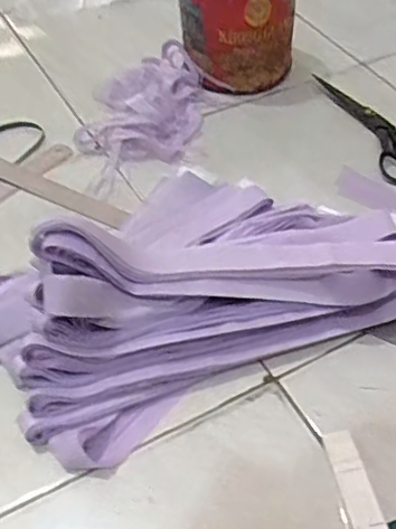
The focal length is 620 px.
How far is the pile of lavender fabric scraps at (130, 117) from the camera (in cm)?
78.2
